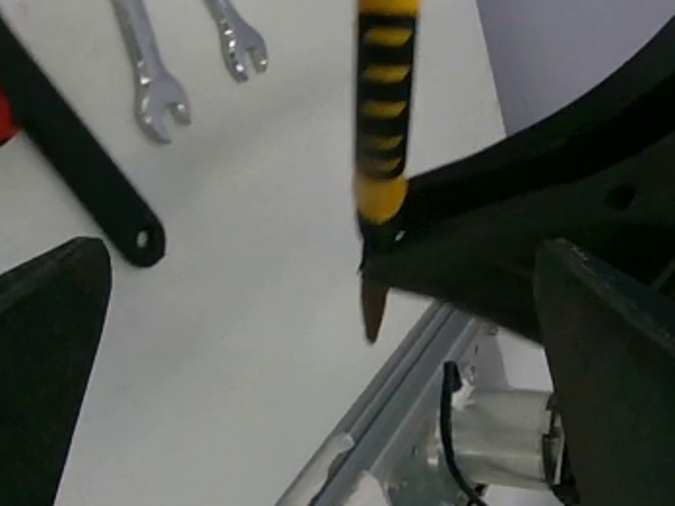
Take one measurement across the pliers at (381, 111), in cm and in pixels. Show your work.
Actual size ≈ 1.3 cm
Endpoints: (356, 111), (410, 111)
Size in the image = 410 - 356 = 54 px
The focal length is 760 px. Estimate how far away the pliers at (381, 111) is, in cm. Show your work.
Distance = focal length * actual size / size in the image = 760 * 1.3 / 54 = 18.3 cm
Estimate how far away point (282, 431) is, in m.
0.40
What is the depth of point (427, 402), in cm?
51.9
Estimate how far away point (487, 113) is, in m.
0.69
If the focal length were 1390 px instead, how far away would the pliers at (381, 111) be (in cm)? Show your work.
Distance = focal length * actual size / size in the image = 1390 * 1.3 / 54 = 33.5 cm
